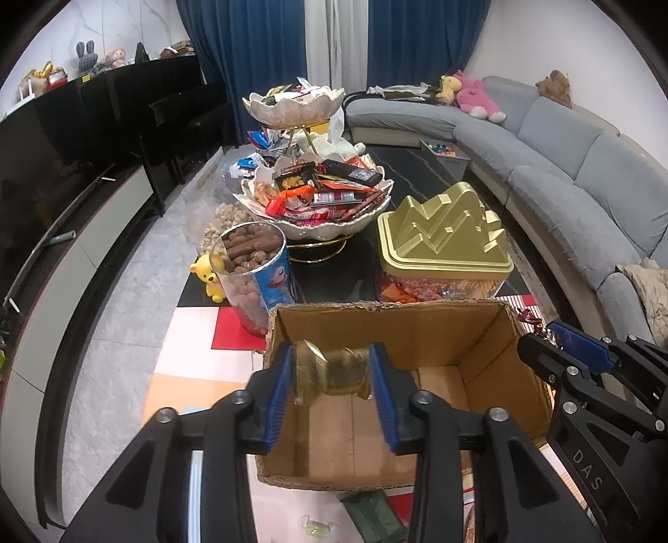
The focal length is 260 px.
<question>What depth does the camera see the spot at pixel column 388, row 69 at?</question>
<answer>176 cm</answer>
<question>What depth does the camera see the spot at pixel column 474, row 233 at?</question>
<answer>30 cm</answer>
<question>What depth does the camera see the spot at pixel column 393, row 68 at?</question>
<answer>174 cm</answer>
<question>What depth does the camera see the spot at pixel column 191, row 344 at?</question>
<answer>36 cm</answer>
<question>What depth does the camera see the spot at pixel column 417, row 395 at?</question>
<answer>7 cm</answer>
<question>What depth does the camera see the spot at pixel column 166, row 213 at?</question>
<answer>144 cm</answer>
